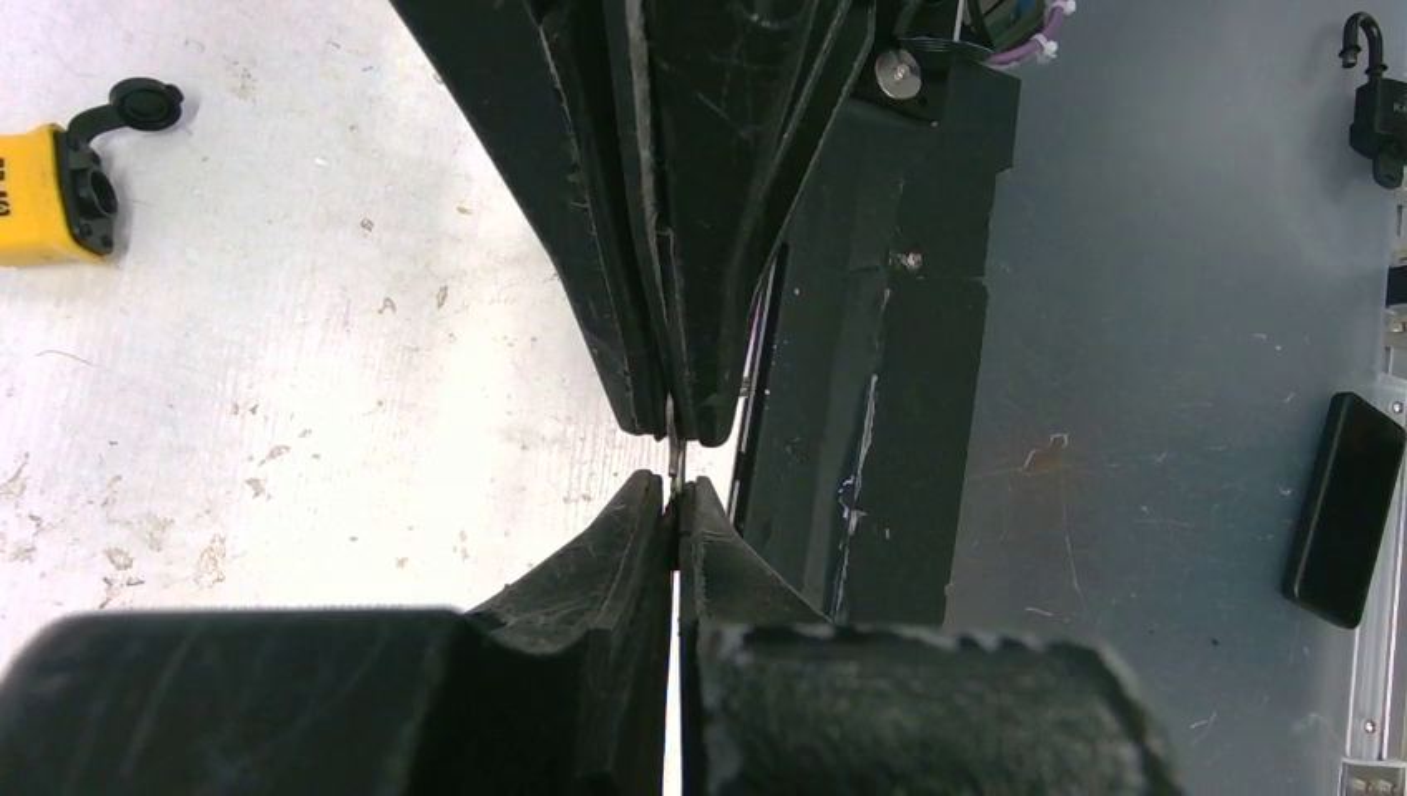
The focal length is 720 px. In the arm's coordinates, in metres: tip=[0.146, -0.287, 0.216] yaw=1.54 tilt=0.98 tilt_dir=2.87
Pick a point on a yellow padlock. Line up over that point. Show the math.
Yellow padlock: pixel (60, 206)
Where the gripper would land: (550, 464)
Offset right in the picture ≈ -0.183 m
Offset up in the picture ≈ 0.094 m
Picture right, in the arm's axes = (cos(yaw), sin(yaw)) = (cos(1.54), sin(1.54)) = (0.031, 1.000)
Picture up, in the arm's axes = (-sin(yaw), cos(yaw)) = (-1.000, 0.031)
Move = offset right × picture right + offset up × picture up = -0.183 × (0.031, 1.000) + 0.094 × (-1.000, 0.031) = (-0.100, -0.180) m
Goal = tip + move = (0.146, -0.287) + (-0.100, -0.180) = (0.046, -0.467) m
Distance to move = √((-0.100)² + (-0.180)²) = 0.206 m
Already lined up (within 0.02 m)? 0.206 ≥ 0.02, so no
